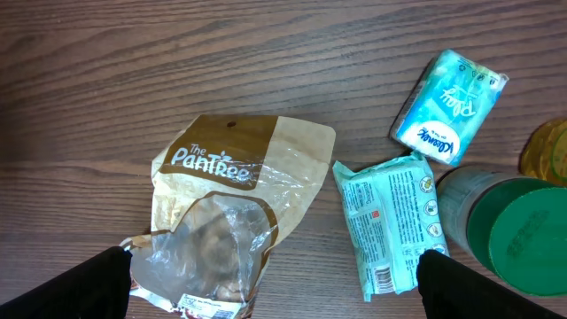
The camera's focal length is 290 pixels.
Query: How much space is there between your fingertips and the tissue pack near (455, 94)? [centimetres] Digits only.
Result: 19.0
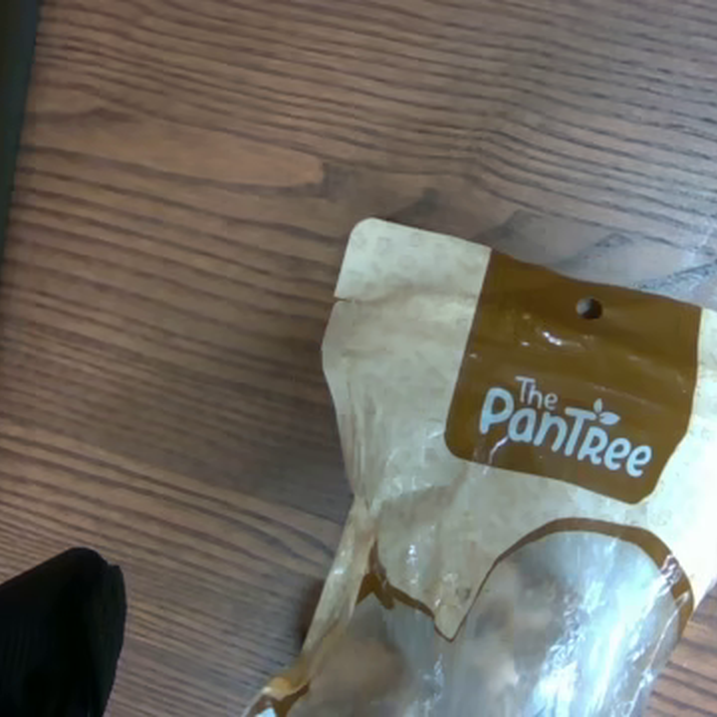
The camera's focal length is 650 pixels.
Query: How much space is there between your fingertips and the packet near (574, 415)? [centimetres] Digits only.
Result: 10.1
